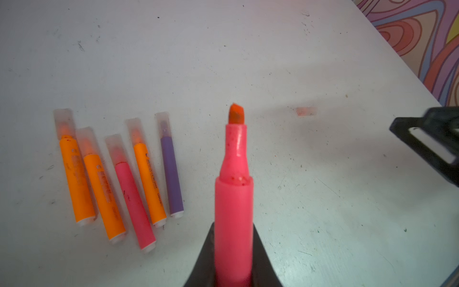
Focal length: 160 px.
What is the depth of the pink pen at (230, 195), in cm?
6.1
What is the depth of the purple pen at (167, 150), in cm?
21.1
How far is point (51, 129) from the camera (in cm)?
19.9
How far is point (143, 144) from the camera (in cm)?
20.9
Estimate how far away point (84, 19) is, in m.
0.277
